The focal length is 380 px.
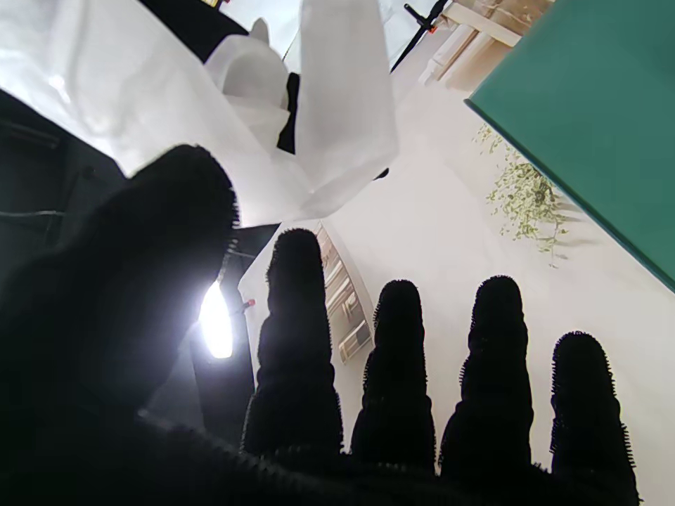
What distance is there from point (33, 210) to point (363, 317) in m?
2.794

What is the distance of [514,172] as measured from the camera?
70.0 centimetres

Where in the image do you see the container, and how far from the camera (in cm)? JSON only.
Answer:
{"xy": [657, 140], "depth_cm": 19.3}

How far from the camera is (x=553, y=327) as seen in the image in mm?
563

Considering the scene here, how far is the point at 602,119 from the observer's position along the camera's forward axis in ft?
0.714

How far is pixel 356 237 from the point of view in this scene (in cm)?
102.1

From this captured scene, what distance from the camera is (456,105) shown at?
2.872ft

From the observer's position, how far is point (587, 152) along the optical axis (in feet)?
0.714

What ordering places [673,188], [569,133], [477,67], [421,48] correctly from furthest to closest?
[421,48]
[477,67]
[569,133]
[673,188]

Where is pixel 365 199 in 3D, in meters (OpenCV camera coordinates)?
(0.081, -0.145, 1.038)

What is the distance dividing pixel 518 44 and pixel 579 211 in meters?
0.398

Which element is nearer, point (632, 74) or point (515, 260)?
point (632, 74)

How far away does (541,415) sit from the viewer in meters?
0.535

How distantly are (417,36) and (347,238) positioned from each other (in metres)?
0.616

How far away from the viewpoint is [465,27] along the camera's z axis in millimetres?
943

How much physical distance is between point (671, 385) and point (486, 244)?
1.145 feet

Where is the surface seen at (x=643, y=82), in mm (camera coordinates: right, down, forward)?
(177, -99, 206)

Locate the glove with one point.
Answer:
[152, 112]

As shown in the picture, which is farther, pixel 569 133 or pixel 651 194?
pixel 569 133
